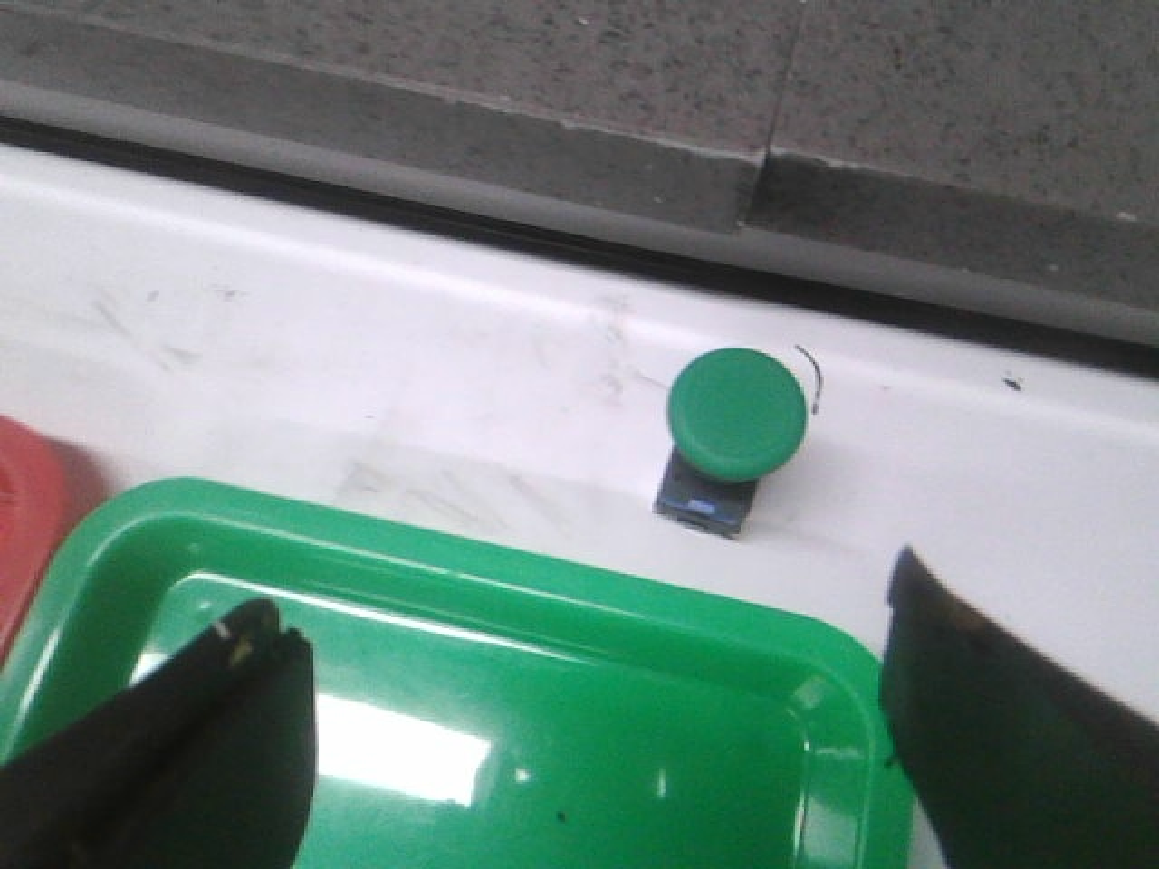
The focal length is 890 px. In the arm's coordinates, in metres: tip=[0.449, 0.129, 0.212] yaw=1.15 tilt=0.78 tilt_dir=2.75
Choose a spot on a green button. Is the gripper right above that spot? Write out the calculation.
Green button: at (737, 411)
Spot straight below the gripper: (610, 750)
Gap right in the image ≈ 0.038 m
Gap up in the image ≈ 0.081 m
Image right, in the arm's axes = (cos(yaw), sin(yaw)) = (cos(1.15), sin(1.15)) = (0.408, 0.913)
Image up, in the arm's axes = (-sin(yaw), cos(yaw)) = (-0.913, 0.408)
Move = gap right * image right + gap up * image up = 0.038 * (0.408, 0.913) + 0.081 * (-0.913, 0.408) = (-0.058, 0.068) m
Goal = tip + move = (0.449, 0.129) + (-0.058, 0.068) = (0.391, 0.197) m
Length of the move = sqrt((-0.058)^2 + 0.068^2) = 0.089 m
Lined up (within 0.02 m)? 0.089 >= 0.02, so no
